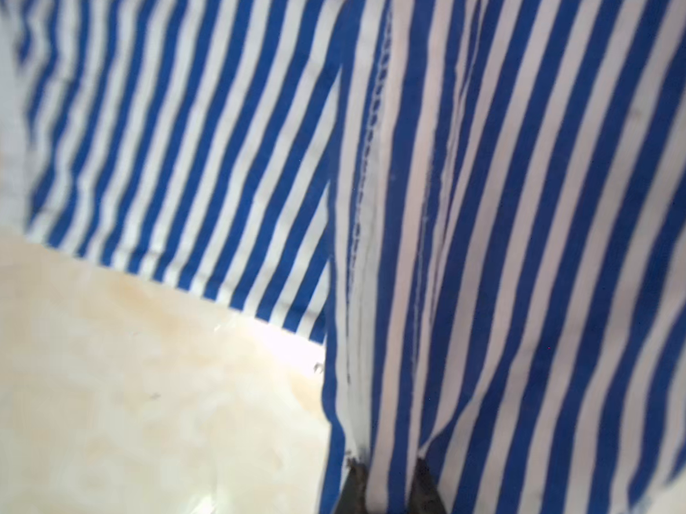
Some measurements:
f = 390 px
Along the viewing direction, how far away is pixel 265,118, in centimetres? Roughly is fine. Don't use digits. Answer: twelve centimetres
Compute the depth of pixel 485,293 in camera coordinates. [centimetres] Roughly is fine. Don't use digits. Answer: eleven centimetres
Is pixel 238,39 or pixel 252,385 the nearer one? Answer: pixel 238,39
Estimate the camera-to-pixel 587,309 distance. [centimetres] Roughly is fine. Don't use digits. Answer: eleven centimetres
